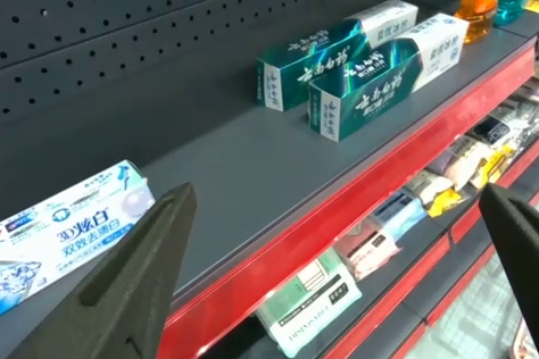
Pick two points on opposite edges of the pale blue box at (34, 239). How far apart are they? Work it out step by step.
True span ≈ 5.3 cm
Edges: (19, 213), (58, 279)
Span in the image = √((58 − 19)² + (279 − 213)²) = 77 px
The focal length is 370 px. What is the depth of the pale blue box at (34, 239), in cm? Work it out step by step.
Depth = focal length × true span / span in the image = 370 × 5.3 / 77 = 25.5 cm
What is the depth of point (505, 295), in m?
1.238
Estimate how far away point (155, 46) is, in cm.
47.4
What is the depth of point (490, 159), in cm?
87.1
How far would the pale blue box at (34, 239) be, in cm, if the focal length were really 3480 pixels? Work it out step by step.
Depth = focal length × true span / span in the image = 3480 × 5.3 / 77 = 239.5 cm
